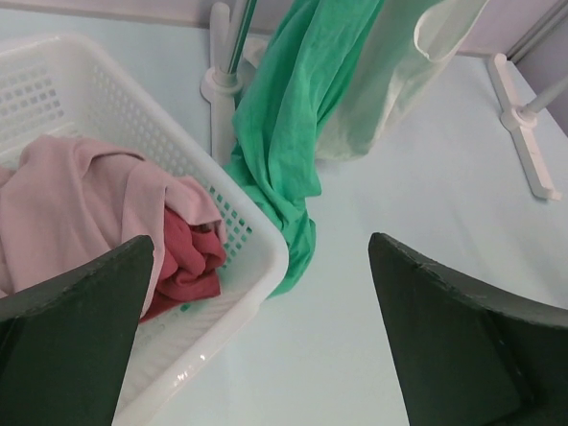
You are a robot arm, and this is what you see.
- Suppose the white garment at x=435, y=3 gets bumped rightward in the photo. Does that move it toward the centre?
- No.
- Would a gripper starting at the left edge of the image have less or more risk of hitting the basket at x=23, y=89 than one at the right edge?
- More.
